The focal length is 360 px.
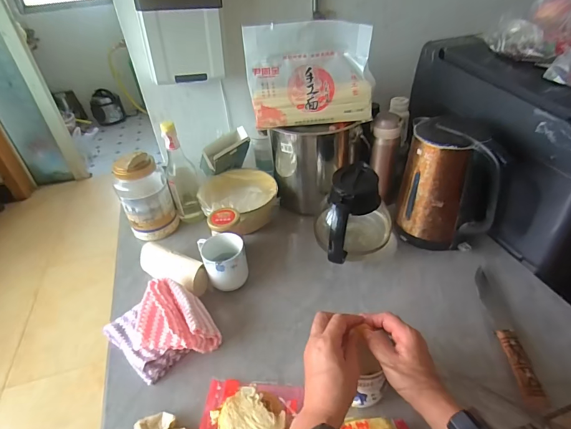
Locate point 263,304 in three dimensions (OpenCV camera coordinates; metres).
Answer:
(-0.041, 0.170, 0.672)

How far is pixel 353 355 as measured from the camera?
43.8 cm

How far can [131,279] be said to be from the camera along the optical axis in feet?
2.360

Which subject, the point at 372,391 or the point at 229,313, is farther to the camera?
the point at 229,313

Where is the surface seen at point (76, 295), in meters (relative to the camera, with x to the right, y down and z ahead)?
(-0.834, 0.323, 1.426)

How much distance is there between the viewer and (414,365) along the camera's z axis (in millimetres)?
406

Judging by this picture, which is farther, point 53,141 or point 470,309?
point 53,141

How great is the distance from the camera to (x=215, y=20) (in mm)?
757

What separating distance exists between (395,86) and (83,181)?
69.65 inches

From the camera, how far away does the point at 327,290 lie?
26.61 inches

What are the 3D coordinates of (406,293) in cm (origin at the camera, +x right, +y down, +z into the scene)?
(22.3, 14.6, 65.8)

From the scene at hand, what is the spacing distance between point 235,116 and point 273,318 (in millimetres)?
549

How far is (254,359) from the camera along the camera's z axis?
22.92 inches

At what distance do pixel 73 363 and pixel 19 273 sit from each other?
591 millimetres

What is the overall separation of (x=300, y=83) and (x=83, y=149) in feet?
6.499

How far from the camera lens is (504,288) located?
0.640 meters

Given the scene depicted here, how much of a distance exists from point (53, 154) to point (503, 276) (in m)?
2.280

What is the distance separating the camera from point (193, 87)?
87.8 centimetres

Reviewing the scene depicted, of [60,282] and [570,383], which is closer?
[570,383]

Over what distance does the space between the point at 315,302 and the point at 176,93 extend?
23.72 inches

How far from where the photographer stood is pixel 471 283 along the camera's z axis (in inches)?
25.59

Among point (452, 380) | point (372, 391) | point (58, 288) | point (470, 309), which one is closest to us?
point (372, 391)

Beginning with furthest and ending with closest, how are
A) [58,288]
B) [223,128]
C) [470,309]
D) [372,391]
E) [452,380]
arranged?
[58,288], [223,128], [470,309], [452,380], [372,391]
